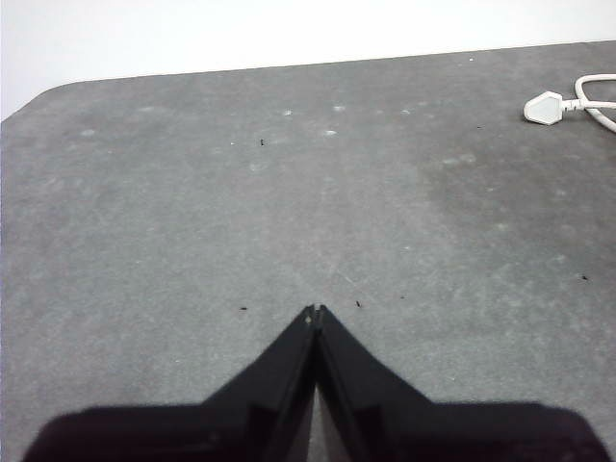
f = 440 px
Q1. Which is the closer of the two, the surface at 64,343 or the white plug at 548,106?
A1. surface at 64,343

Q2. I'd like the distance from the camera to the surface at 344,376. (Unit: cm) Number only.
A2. 8.8

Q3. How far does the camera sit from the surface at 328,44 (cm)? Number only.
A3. 66.6

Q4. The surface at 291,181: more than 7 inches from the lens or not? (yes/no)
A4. Yes

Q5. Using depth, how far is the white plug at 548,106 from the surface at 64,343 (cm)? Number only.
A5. 48.3

